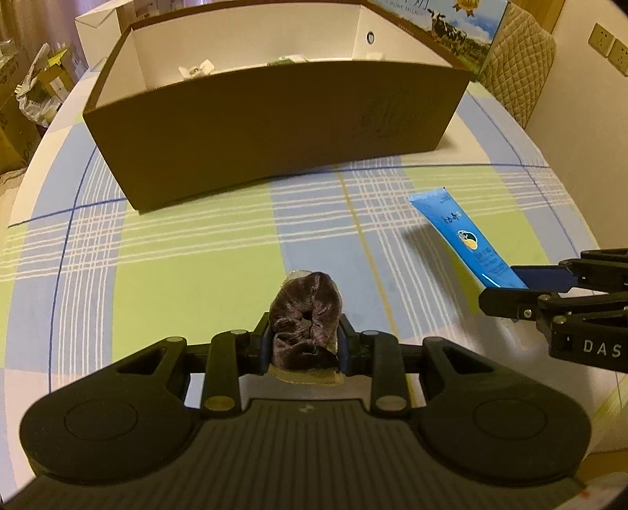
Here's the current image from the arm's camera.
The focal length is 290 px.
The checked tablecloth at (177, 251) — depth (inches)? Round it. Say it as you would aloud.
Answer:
Nine inches.
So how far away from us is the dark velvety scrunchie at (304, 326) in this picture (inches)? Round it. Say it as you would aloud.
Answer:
Five inches.
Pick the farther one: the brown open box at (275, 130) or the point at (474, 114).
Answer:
The point at (474, 114).
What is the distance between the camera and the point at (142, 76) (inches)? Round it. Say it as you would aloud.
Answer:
Thirteen inches.
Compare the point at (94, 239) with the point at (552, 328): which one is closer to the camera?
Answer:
The point at (552, 328).
